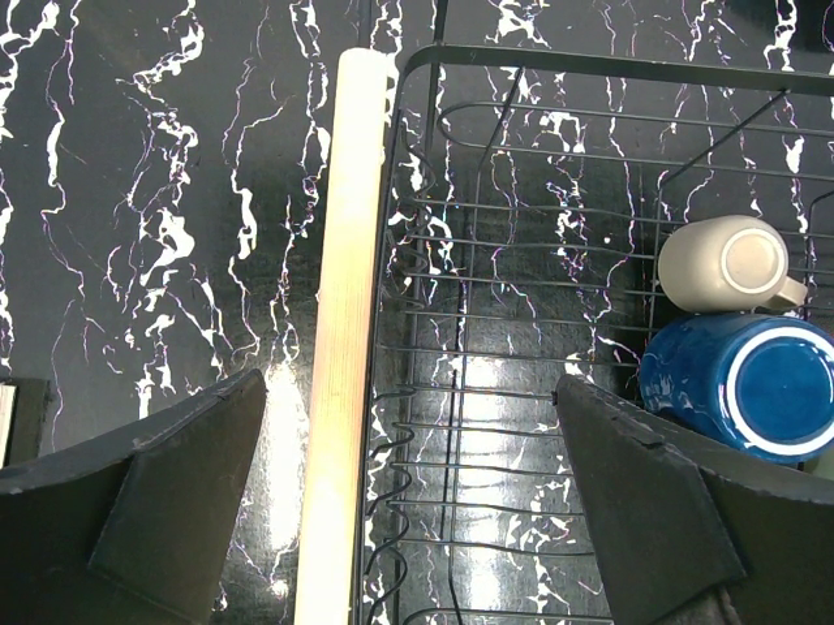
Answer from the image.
(1) Suppose a radar at the camera lens pinged once. Would the echo off the beige cup @ 725,264 arrive after the echo off the wooden bar @ 342,339?
Options: yes | no
Solution: yes
(2) Suppose a pointer is wrongly resting on the wooden bar @ 342,339 instead of the beige cup @ 725,264. To fix it, should it slide left or right in the picture?
Options: left | right
Solution: right
(3) Reading the image from its right edge, does the beige cup @ 725,264 come later than the wooden bar @ 342,339?
Options: no | yes
Solution: no
(4) If the beige cup @ 725,264 were perfectly sharp in this shot, would any blur on the wooden bar @ 342,339 come from it being behind the focus or in front of the focus?
Options: in front of the focus | behind the focus
Solution: in front of the focus
